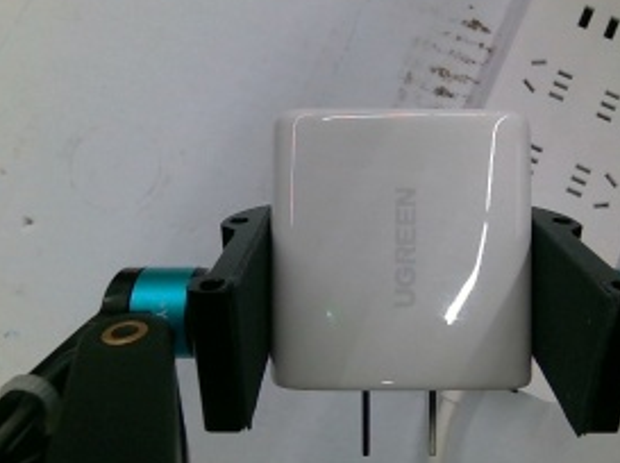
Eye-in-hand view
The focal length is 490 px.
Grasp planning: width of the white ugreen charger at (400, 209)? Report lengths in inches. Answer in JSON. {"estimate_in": 1.6}
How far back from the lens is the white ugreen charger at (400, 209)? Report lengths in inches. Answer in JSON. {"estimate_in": 3.1}
